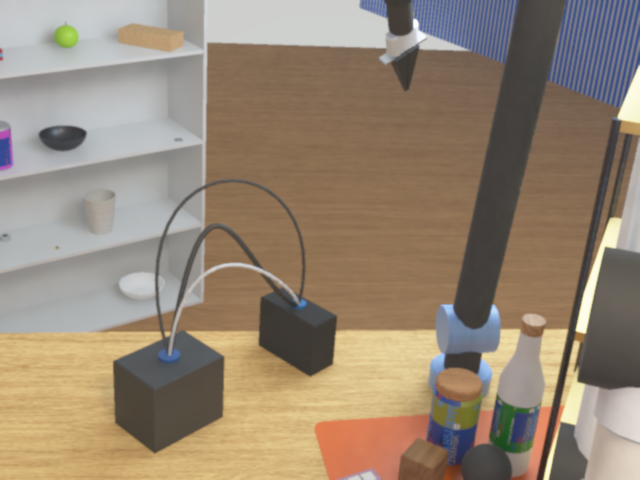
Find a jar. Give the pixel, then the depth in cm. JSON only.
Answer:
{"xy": [455, 412], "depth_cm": 128.7}

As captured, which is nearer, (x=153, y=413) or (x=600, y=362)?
(x=600, y=362)

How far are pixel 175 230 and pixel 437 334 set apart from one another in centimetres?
142.1

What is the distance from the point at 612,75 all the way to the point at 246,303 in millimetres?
2753

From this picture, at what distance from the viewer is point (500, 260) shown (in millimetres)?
1363

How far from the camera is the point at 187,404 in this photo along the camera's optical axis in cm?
133.0

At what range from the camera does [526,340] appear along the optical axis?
4.086 ft

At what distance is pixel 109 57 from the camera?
2.463 meters

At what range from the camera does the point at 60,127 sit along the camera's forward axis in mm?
2615

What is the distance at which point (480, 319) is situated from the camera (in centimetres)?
141.8

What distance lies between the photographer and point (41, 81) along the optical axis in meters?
2.572

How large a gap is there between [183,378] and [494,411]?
1.376ft

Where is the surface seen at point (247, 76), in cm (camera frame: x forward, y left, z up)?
(494.1, 36.7, 82.9)

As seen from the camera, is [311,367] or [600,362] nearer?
[600,362]

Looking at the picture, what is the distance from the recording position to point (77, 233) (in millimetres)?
2702

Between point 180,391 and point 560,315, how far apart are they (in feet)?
6.325

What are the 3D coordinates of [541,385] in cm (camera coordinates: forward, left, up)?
(126.9, -28.8, -18.9)

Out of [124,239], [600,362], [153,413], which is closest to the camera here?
[600,362]

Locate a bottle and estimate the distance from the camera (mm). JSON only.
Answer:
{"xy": [520, 397], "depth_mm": 1265}
